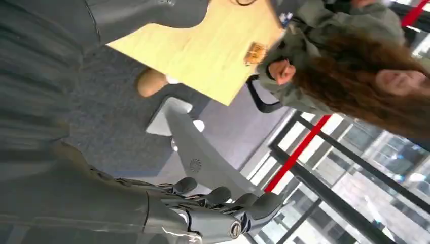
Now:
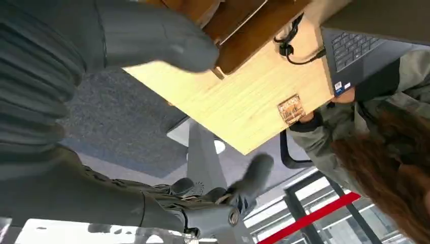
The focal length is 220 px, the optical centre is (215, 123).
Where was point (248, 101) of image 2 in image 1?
[217, 51]
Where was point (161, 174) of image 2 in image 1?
[154, 172]
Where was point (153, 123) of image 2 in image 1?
[130, 124]
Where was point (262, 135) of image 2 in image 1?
[237, 82]
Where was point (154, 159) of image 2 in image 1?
[143, 159]
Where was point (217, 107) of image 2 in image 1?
[194, 63]
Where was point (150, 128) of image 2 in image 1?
[128, 130]
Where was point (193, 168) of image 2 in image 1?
[184, 149]
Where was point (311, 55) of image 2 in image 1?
out of view
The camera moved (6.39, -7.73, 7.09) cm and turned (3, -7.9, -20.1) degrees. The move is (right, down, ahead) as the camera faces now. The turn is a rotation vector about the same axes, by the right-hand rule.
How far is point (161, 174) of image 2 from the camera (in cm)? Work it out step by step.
Same point in image 1: (154, 172)
Lens distortion: small
Corrected for the turn = (154, 172) rotated by (-3, 7.9, 20.1) degrees = (170, 164)
Shift in y = 164 − 174 = -10 px
Pixels from centre = 164 − 123 = 41 px
Depth = (focal length × move down − pixels from centre × move ahead) ÷ shift = (220 × (-7.73) − 41 × 7.09) ÷ (-10) = (-1700.6 − 290.69) ÷ (-10) = -1991.29 ÷ (-10) = 199.1 cm
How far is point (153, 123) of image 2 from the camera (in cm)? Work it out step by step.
Same point in image 1: (130, 124)
Lens distortion: small
Corrected for the turn = (130, 124) rotated by (-3, 7.9, 20.1) degrees = (165, 112)
Shift in x = 165 − 153 = 12 px
Pixels from centre = 165 − 215 = -50 px
Depth = (focal length × move right − pixels from centre × move ahead) ÷ shift = (220 × 6.39 − (-50) × 7.09) ÷ 12 = (1405.8 − (-354.5)) ÷ 12 = 1760.3 ÷ 12 = 146.7 cm
